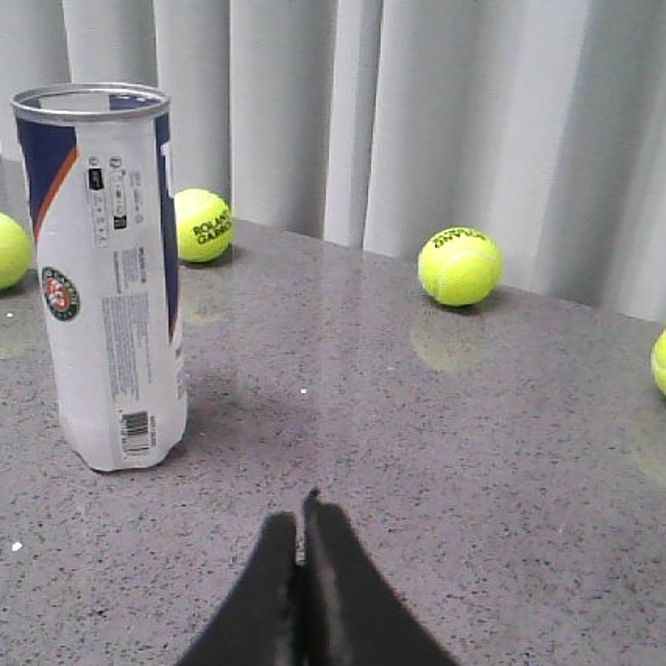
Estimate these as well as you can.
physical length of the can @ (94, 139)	8 inches.
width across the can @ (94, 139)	3 inches.
